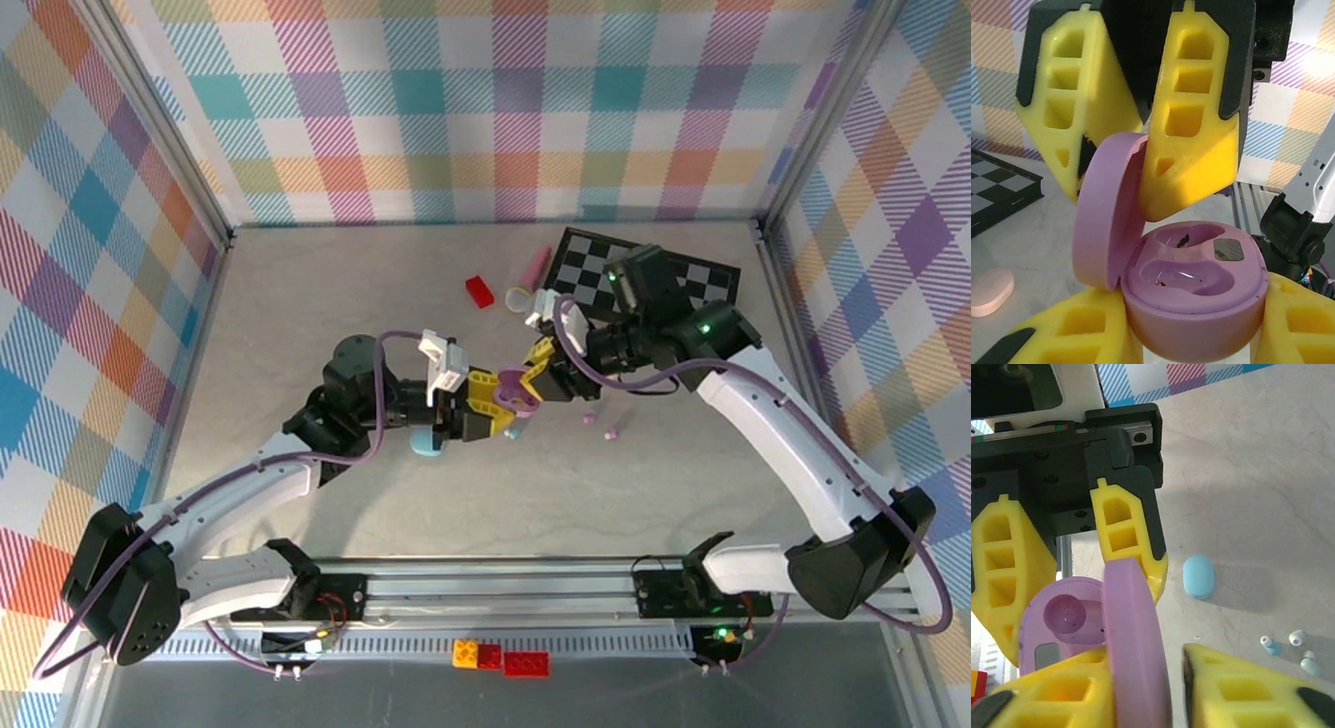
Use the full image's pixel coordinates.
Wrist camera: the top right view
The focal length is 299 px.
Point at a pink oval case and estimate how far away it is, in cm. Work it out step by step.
Pixel: (988, 292)
Edges: (976, 279), (1001, 305)
Size in the image = sqrt((1001 - 976)^2 + (305 - 279)^2) = 36 px
True size ≈ 4.3 cm
Depth = focal length * true size / size in the image = 299 * 4.3 / 36 = 35.7 cm
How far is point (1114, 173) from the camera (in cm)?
6.8
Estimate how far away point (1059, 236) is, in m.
0.480
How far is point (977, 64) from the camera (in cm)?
64.1
